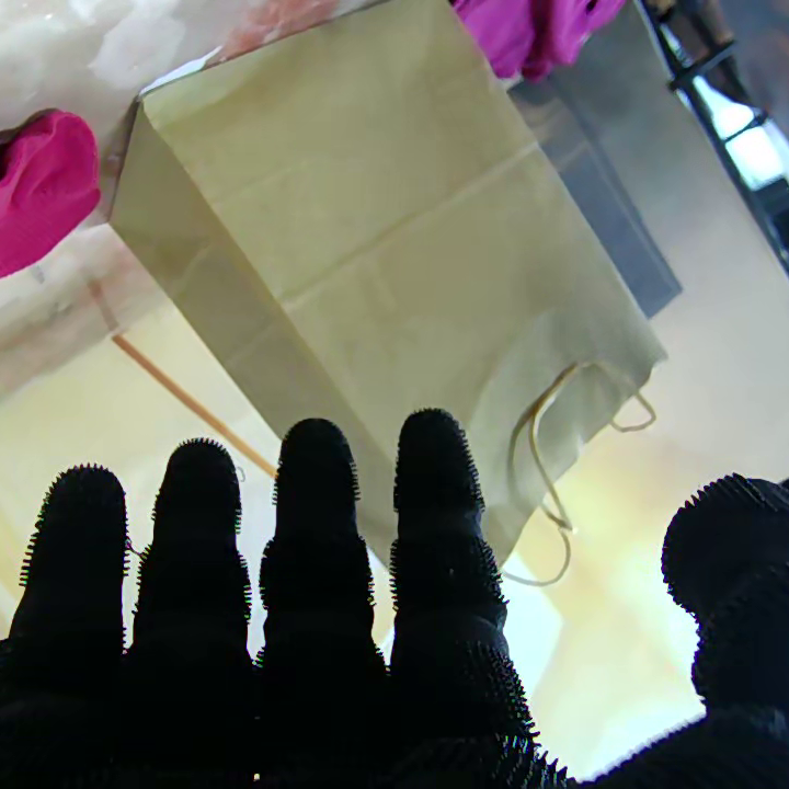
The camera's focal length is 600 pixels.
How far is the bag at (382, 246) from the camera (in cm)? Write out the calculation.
Physical size: about 26.1 cm
Edge pixels: (236, 59), (560, 474)
Size in the image = sqrt((560 - 236)^2 + (474 - 59)^2) = 526 px
Depth = focal length * physical size / size in the image = 600 * 26.1 / 526 = 29.8 cm
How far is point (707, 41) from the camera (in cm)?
125.7
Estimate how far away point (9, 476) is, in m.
0.571
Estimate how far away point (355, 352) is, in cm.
27.9
